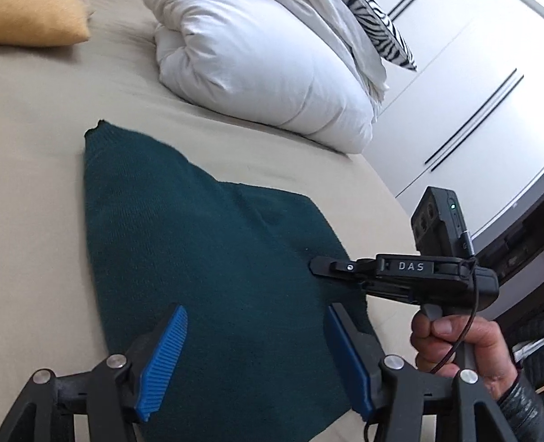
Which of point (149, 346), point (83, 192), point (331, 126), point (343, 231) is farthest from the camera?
point (331, 126)

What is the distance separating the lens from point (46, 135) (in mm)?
207

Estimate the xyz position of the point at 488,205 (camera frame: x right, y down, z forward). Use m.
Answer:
(1.160, -0.097, 1.135)

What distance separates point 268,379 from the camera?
18.2 centimetres

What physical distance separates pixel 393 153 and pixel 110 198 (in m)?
1.510

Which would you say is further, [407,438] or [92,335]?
[92,335]

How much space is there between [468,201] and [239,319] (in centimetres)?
150.1

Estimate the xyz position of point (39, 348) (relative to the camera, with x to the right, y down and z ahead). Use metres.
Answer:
(-0.146, 0.079, 0.113)

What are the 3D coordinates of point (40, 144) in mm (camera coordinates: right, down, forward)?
(-232, -81, 197)

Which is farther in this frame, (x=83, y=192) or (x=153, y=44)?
(x=153, y=44)

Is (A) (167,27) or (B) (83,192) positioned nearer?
(B) (83,192)

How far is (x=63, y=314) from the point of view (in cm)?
13.8

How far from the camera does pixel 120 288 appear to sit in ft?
0.527

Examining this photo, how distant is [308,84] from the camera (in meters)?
0.452

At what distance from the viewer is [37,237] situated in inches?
6.02

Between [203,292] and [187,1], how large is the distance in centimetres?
47.4

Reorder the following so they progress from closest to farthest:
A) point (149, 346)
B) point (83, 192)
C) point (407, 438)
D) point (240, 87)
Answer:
point (407, 438)
point (149, 346)
point (83, 192)
point (240, 87)

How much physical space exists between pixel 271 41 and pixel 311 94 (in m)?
0.132

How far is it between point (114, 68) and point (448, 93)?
152.9 centimetres

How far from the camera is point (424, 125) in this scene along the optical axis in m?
1.278

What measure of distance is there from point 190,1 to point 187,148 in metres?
0.287

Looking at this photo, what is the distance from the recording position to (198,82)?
38.5 centimetres

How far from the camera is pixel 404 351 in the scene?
0.372 metres
